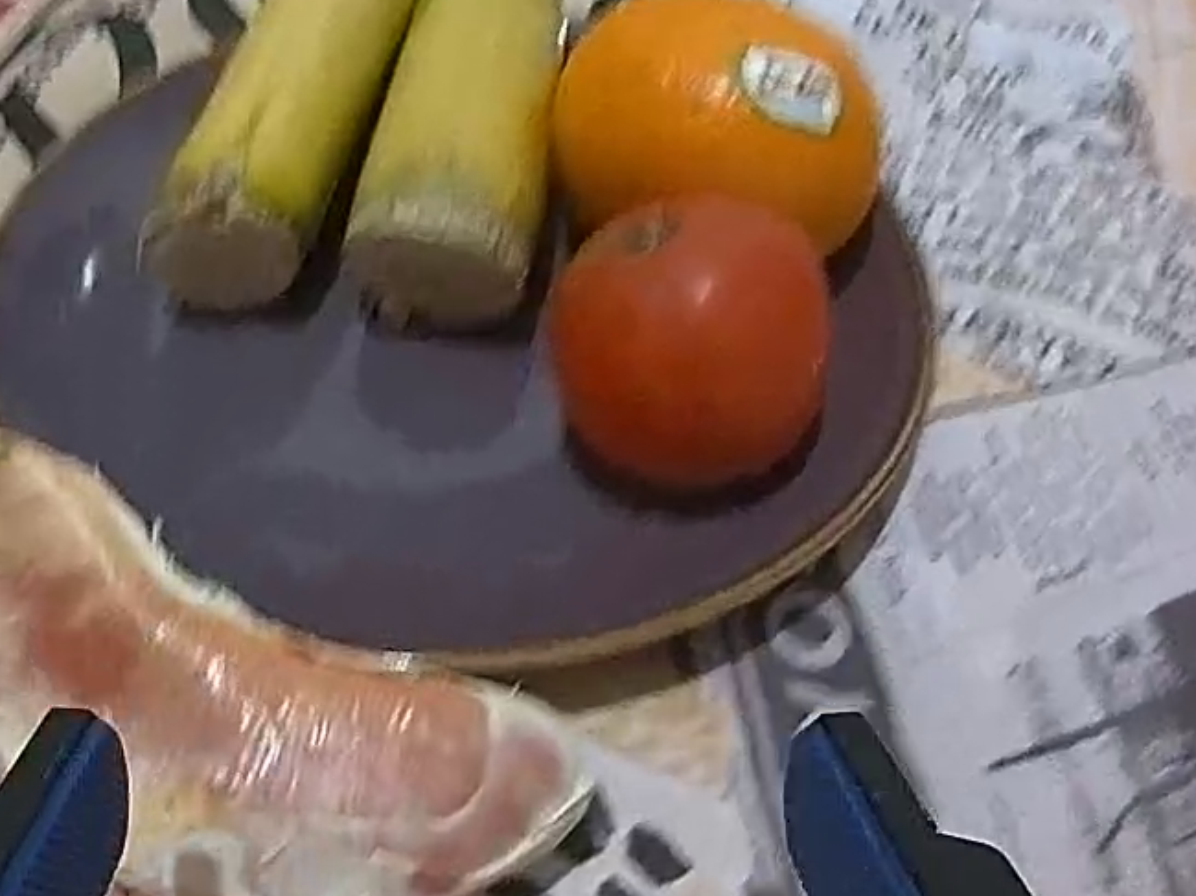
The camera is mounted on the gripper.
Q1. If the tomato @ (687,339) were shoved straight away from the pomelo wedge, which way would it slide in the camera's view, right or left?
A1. right

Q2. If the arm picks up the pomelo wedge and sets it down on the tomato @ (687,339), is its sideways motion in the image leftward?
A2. no

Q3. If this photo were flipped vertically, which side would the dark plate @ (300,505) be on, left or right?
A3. left

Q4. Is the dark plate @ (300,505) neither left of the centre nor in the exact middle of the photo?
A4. no

